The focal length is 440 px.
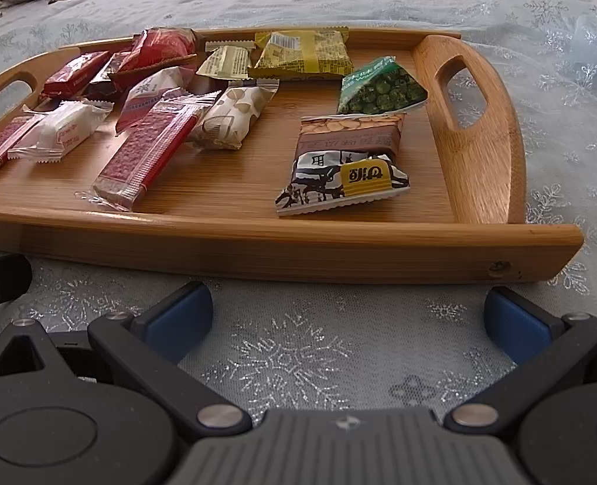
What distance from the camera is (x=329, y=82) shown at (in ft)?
0.916

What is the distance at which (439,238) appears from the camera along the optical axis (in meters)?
0.141

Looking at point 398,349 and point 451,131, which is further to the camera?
point 451,131

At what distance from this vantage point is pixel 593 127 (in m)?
0.233

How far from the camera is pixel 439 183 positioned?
0.194 m

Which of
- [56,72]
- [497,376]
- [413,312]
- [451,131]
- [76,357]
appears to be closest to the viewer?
[76,357]

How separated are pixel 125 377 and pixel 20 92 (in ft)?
1.142

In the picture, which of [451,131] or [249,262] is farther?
[451,131]

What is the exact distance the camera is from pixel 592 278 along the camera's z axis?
14.8cm

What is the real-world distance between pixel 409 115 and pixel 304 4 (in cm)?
33.4

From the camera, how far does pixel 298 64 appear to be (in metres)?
0.276

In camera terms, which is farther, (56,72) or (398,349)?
(56,72)

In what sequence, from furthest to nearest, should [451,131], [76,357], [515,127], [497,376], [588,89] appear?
[588,89] > [451,131] > [515,127] > [497,376] > [76,357]

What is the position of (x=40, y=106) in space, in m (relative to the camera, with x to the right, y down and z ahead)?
(-0.212, -0.100, 0.297)

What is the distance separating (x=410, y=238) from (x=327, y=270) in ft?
0.103

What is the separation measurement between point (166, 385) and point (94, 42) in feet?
1.312

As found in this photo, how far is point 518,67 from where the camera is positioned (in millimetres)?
307

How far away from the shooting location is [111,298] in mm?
162

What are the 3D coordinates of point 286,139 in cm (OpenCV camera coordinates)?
(-0.7, -5.5, 23.1)

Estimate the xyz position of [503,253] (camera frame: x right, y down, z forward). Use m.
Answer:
(0.071, 0.005, 0.141)

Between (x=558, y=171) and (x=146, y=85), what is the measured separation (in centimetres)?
24.1

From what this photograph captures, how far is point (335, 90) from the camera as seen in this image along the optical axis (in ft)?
0.888

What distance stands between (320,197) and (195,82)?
0.498 ft
